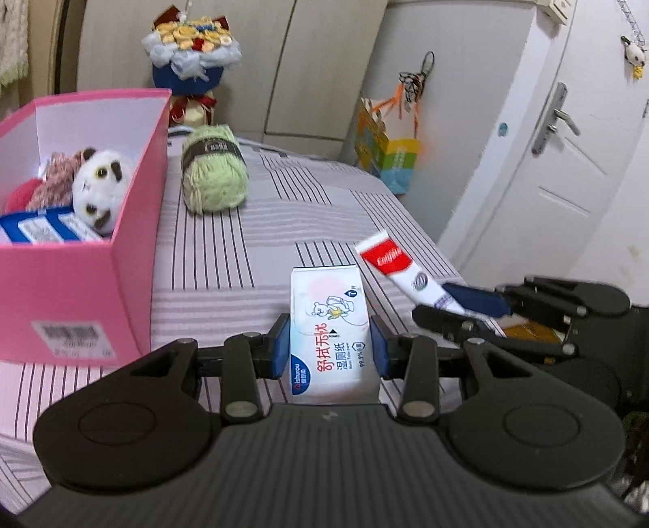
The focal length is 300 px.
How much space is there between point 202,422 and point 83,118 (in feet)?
1.296

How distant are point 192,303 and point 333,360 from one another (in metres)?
0.142

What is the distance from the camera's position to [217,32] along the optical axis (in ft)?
1.938

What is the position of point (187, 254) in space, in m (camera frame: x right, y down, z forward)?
(-0.131, 0.004, 0.263)

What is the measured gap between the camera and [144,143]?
315 mm

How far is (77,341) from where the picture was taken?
0.410 feet

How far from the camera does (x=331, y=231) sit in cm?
35.6

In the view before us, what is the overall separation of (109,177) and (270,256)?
0.564 feet

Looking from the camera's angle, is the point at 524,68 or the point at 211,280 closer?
the point at 211,280

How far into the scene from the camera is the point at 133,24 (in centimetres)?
58.3

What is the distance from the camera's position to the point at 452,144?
0.710m

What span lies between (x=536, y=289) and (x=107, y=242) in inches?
9.87

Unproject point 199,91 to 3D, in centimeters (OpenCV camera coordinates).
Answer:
(-33.4, -41.2, 66.2)

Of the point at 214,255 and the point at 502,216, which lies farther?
the point at 502,216

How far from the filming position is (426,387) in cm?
6.7

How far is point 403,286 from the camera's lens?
0.698 feet

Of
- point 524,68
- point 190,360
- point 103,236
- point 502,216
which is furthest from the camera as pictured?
point 502,216

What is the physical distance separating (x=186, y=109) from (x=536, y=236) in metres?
1.181

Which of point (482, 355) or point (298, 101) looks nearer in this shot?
point (482, 355)

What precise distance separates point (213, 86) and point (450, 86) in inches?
25.24

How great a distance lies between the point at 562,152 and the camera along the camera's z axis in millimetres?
672

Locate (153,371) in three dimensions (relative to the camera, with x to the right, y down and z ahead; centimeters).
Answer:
(-5.2, 3.6, 7.5)

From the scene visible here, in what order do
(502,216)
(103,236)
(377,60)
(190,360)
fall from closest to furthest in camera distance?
(190,360)
(103,236)
(502,216)
(377,60)
